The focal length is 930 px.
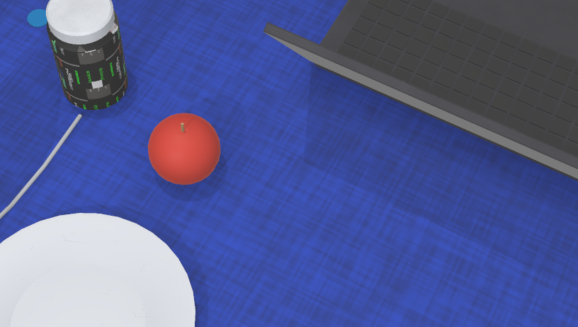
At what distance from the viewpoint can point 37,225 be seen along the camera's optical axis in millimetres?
767

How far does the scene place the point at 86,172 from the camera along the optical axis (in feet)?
2.673

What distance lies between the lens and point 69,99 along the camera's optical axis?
842 millimetres

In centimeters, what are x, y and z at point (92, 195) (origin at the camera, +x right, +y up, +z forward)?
(-17.0, -2.8, 80.3)

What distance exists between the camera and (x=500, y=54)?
89.1 cm

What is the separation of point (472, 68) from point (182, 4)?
0.291 metres

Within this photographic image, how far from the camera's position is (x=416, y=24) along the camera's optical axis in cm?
90.7

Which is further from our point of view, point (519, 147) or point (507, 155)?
point (507, 155)

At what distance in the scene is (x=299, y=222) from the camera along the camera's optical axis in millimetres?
800

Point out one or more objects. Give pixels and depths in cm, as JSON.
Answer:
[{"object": "jar", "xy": [87, 50], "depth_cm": 77.1}, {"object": "laptop", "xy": [470, 66], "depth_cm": 88.2}, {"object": "coin", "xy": [37, 18], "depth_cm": 90.0}]

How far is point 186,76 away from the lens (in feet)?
2.871

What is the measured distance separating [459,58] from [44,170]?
39.9 centimetres

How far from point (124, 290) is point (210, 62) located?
0.246 m

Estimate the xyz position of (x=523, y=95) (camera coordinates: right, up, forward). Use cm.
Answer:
(22.0, 6.4, 86.7)

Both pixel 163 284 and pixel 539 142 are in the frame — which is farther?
pixel 163 284

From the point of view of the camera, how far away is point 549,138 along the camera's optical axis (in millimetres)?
844

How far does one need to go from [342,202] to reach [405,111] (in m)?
0.117

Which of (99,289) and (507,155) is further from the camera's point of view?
(507,155)
